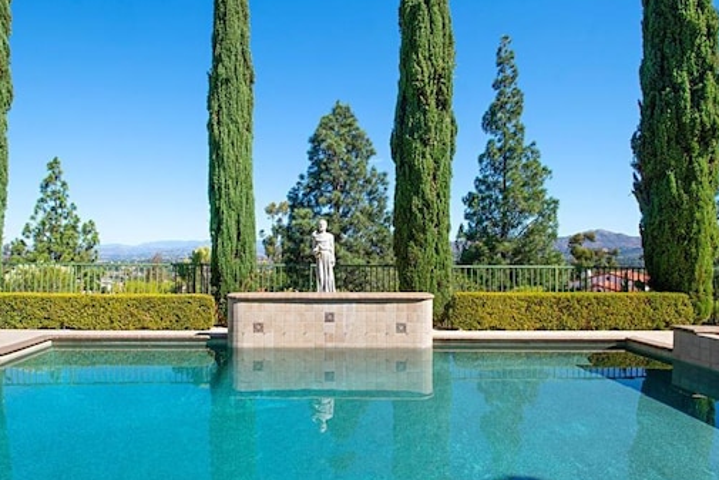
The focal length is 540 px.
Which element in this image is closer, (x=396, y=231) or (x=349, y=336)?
(x=349, y=336)

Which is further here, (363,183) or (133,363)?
(363,183)

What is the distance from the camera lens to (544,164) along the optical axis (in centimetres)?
2155

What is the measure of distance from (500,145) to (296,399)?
1705 cm

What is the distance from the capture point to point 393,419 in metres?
5.96

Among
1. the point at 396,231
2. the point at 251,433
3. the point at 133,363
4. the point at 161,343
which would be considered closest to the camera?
the point at 251,433

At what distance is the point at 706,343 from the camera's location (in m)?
8.62

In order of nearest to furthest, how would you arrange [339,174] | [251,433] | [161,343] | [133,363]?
[251,433] → [133,363] → [161,343] → [339,174]

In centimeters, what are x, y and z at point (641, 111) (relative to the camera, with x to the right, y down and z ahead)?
(674, -308, 1318)

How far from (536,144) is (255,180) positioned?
41.5ft

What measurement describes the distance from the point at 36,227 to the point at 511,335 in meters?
19.0

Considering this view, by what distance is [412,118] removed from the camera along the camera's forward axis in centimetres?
1269

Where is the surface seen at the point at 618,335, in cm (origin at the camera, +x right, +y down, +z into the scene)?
(539, 199, 1153)

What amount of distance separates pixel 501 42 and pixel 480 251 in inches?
329

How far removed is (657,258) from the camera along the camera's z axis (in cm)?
1285

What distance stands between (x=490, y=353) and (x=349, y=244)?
40.4 feet

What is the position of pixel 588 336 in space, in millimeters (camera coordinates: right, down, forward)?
(4676, 1977, 11278)

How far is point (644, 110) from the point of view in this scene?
514 inches

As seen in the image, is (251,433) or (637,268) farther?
(637,268)

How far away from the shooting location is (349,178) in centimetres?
2252

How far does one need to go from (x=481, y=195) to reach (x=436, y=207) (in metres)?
9.98

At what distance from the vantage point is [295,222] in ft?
71.6

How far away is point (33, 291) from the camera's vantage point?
42.8 ft
